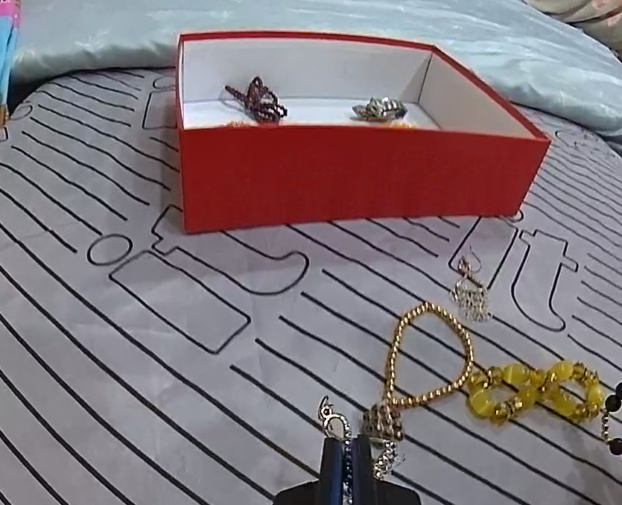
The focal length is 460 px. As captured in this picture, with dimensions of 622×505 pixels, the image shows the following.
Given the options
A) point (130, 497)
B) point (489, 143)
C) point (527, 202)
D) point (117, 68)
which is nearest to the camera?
point (130, 497)

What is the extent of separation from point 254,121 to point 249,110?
12mm

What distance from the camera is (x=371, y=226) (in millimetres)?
274

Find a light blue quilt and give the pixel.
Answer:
(346, 4)

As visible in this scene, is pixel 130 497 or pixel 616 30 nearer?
pixel 130 497

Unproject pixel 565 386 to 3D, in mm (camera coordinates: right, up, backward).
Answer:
(134, -67, -207)

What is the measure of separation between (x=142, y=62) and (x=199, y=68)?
0.099 metres

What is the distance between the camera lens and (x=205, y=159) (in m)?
0.221

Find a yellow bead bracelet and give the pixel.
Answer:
(532,395)

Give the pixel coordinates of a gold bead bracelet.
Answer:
(427,361)

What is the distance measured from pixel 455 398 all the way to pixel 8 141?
1.235 ft

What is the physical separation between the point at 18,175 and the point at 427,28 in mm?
514

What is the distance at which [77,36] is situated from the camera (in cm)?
40.2

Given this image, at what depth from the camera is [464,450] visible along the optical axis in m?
0.177

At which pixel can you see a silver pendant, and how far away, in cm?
(472, 294), 24.5 cm

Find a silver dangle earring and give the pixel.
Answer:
(334, 424)

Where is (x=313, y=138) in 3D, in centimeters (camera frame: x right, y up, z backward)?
(0.1, 5.8, -22.7)

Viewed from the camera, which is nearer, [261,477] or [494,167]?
[261,477]

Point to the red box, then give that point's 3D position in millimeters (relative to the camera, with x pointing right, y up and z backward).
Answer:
[346,190], at (19, 35, -257)

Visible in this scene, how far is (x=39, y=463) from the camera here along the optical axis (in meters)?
0.148

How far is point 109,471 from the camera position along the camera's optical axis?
15.2 cm

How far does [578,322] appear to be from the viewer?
241 millimetres

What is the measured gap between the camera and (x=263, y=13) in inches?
19.18
